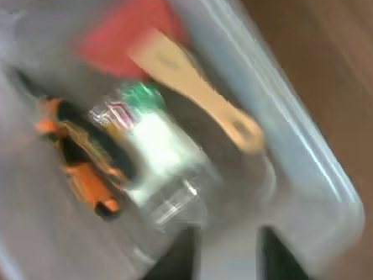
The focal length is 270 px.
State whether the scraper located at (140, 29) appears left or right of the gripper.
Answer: left
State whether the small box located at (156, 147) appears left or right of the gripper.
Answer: left
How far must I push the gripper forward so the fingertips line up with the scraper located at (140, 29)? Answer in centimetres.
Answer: ~18.5cm
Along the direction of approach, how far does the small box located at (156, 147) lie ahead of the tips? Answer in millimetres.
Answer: ~121mm
